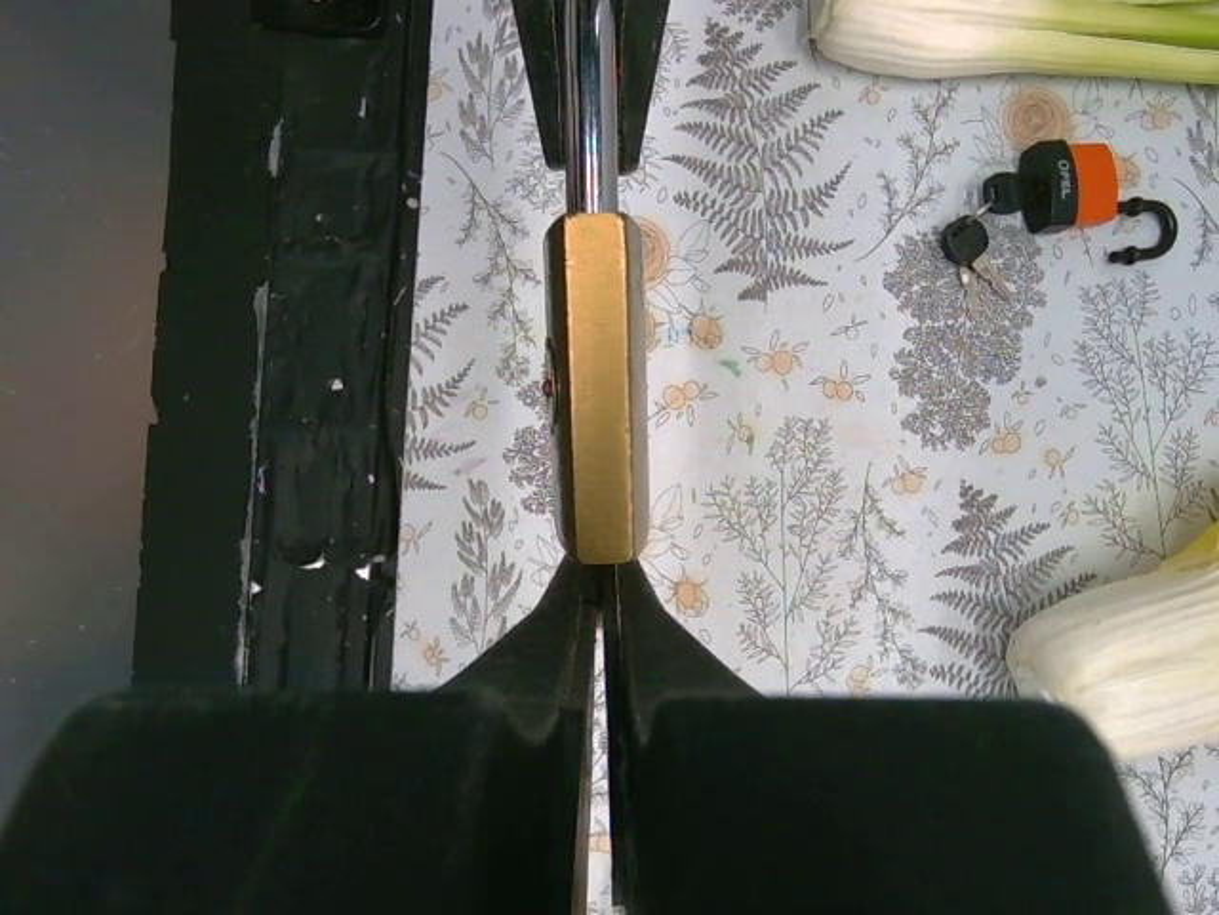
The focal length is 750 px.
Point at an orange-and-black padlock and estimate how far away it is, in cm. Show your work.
Pixel: (1063, 185)
Edges: (1074, 225), (1104, 145)
Apparent span = sqrt((1104 - 1074)^2 + (225 - 145)^2) = 85 px
Real span ≈ 4.6 cm
Distance from the camera = focal length * real span / apparent span = 750 * 4.6 / 85 = 40.6 cm
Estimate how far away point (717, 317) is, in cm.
39.8
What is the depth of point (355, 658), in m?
0.385
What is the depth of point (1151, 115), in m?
0.412
